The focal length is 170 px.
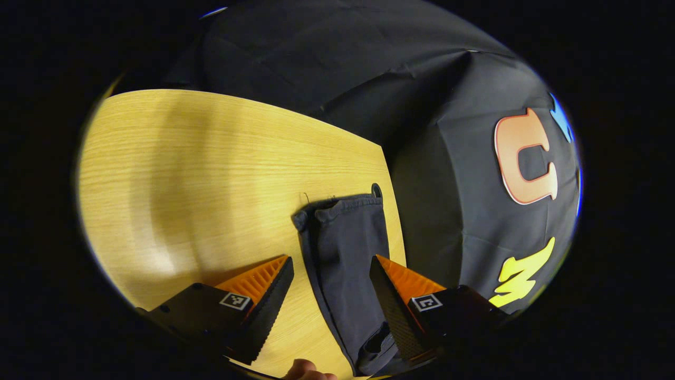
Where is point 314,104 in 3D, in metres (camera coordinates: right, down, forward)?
(-0.071, -0.332, 0.482)

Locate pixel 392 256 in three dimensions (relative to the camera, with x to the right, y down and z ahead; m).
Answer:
(0.137, 0.176, 0.370)

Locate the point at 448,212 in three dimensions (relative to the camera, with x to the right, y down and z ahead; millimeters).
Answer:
(301, 59, 378)

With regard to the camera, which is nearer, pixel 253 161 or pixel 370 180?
pixel 253 161

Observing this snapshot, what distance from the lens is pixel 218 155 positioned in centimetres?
11.8

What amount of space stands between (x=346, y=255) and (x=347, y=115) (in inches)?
19.99

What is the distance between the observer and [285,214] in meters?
0.17

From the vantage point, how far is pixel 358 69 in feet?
1.19

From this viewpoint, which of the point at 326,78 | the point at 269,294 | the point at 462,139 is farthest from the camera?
the point at 326,78

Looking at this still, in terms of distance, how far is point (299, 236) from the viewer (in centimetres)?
17.3

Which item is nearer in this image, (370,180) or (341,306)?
(341,306)

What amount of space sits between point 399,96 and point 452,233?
0.48 m

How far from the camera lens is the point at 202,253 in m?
0.09

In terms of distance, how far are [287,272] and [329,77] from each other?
538 millimetres

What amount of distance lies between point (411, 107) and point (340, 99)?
225 mm

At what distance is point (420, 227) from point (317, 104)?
1.769 feet

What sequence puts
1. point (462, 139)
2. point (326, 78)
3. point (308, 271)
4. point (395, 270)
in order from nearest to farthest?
point (395, 270), point (308, 271), point (462, 139), point (326, 78)

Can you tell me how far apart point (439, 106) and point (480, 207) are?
0.33m

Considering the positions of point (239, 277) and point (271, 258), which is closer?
point (239, 277)

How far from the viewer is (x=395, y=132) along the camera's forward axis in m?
0.46

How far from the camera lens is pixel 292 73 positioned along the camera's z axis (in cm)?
37.5

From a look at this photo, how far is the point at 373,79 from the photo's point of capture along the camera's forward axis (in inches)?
15.30

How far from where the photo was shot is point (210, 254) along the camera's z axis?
0.10 meters
